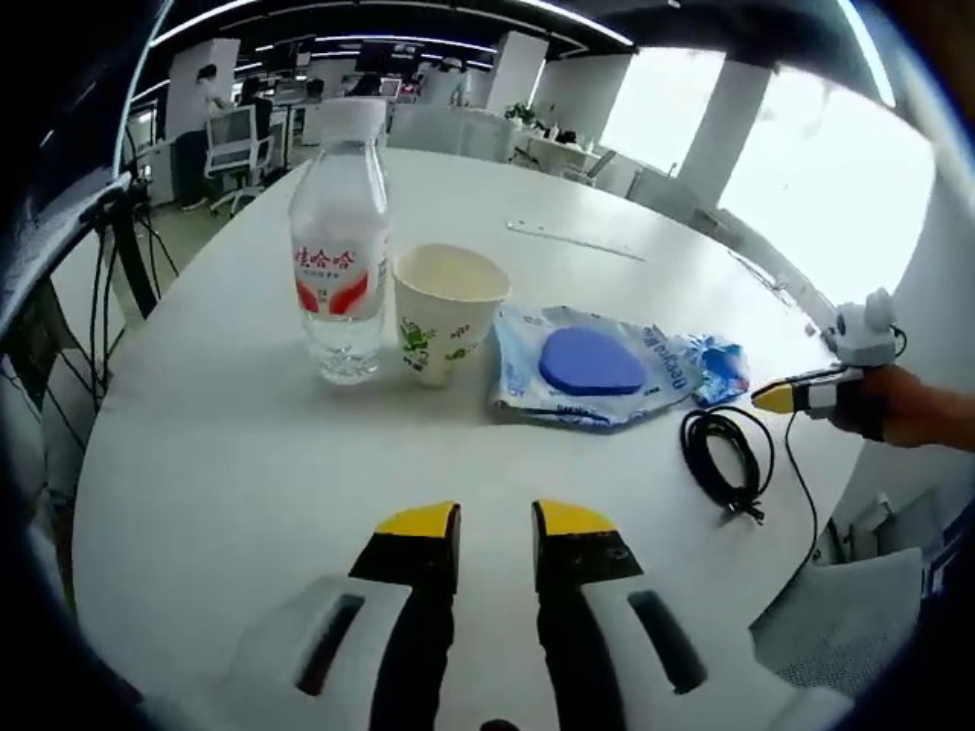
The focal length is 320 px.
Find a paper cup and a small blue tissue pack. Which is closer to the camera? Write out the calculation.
Paper cup: at (434, 273), depth ≈ 21.1 cm
Small blue tissue pack: at (648, 381), depth ≈ 28.3 cm
Depths: 21.1 < 28.3
Answer: paper cup
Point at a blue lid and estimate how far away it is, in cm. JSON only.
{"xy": [584, 361], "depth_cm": 26.9}
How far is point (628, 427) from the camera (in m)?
0.246
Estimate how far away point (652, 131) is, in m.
2.707
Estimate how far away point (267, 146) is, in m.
1.696
